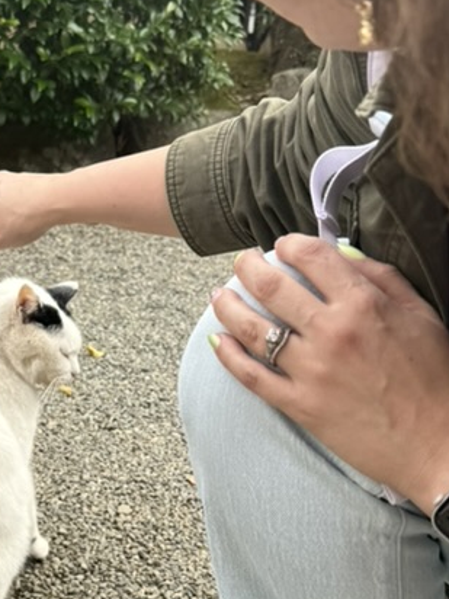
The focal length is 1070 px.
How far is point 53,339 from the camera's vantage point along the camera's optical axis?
224 cm

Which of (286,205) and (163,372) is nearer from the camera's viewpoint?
(286,205)

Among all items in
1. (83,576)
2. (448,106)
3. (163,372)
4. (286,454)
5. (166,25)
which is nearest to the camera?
(448,106)

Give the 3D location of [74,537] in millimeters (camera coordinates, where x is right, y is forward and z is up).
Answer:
(-343, 2413, -548)

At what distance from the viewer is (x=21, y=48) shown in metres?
4.89

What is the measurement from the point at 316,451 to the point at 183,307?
296 cm

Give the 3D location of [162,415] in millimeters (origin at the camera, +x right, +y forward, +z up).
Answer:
(-183, 3143, -340)

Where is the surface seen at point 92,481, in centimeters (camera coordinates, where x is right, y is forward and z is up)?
(-34, 269, -47)

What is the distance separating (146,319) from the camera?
3953mm

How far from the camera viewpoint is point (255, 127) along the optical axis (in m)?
1.58

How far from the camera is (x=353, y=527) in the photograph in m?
1.14

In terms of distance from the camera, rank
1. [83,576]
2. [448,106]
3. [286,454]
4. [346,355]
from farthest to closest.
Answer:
[83,576], [286,454], [346,355], [448,106]

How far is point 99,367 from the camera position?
3.45 m

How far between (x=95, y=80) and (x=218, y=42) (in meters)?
0.90

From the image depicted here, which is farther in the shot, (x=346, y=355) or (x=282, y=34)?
(x=282, y=34)

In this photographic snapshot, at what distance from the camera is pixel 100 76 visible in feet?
16.3

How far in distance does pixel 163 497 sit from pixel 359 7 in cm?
196

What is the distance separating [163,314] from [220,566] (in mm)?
2715

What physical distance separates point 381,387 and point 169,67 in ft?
15.1

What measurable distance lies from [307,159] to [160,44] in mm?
3931

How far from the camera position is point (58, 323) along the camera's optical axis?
227 cm

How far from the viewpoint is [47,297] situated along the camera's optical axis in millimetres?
2284
